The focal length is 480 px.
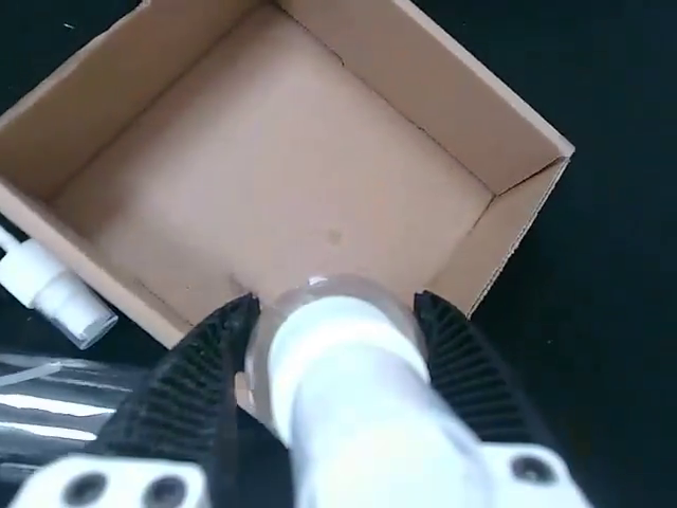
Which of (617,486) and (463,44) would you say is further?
(463,44)

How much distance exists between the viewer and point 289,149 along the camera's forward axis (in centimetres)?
21.4

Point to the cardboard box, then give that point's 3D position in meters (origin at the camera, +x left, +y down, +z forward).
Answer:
(465, 95), at (-0.053, -0.060, 0.191)

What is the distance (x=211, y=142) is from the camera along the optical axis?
20.9cm

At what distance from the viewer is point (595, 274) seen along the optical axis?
0.744ft

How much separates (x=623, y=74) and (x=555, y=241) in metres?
0.105

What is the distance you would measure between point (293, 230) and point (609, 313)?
0.151 metres

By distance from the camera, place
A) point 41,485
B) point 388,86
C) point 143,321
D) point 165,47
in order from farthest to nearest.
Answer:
point 388,86 → point 165,47 → point 143,321 → point 41,485

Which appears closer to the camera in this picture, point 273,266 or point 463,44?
point 273,266

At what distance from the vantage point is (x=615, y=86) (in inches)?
9.92

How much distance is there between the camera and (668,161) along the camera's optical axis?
0.247 m

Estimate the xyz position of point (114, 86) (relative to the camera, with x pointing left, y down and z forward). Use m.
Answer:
(0.081, -0.060, 0.180)

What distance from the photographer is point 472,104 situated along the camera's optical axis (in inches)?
7.53

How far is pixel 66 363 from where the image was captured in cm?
18.2

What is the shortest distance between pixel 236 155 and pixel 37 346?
0.354 feet

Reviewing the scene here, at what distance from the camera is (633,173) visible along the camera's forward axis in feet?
0.796

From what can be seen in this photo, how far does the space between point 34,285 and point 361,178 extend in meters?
0.135

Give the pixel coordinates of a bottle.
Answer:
(344,393)

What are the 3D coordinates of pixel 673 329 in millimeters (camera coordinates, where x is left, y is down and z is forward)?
(-161, 38, 227)
